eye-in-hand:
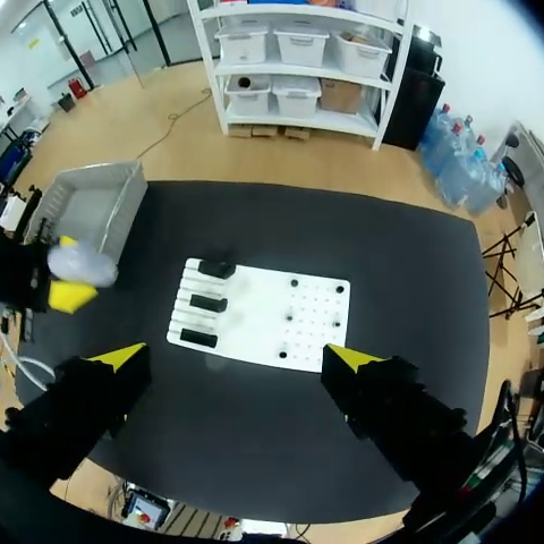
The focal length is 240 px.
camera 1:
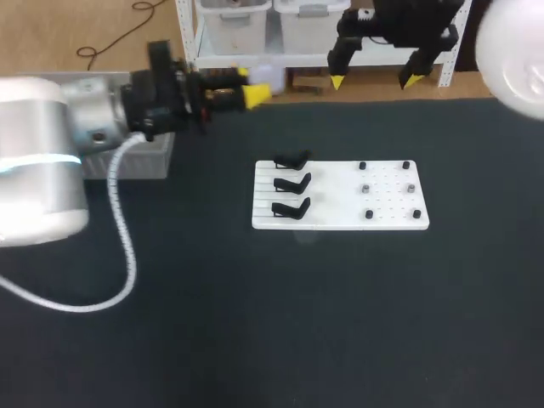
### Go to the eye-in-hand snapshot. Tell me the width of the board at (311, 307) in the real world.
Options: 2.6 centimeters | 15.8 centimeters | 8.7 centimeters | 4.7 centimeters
15.8 centimeters

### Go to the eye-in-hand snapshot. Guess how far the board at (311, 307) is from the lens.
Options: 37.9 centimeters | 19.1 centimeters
37.9 centimeters

